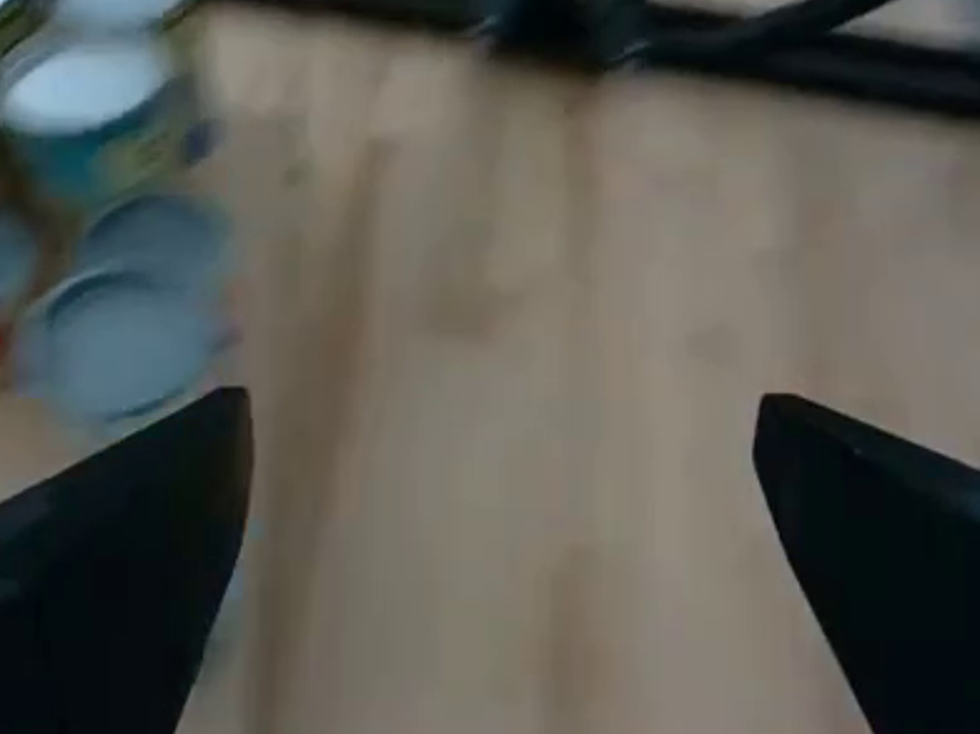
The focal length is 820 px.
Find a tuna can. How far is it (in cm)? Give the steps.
Pixel: (83, 103)
Opposite edges: (58, 35), (125, 195)
Size in pixels = √((125 − 58)² + (195 − 35)²) = 173 px
True size ≈ 6.8 cm
Distance from the camera = focal length × true size / size in pixels = 820 × 6.8 / 173 = 32.2 cm
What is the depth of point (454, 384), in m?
0.421
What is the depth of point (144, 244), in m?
0.326
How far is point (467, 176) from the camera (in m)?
0.509
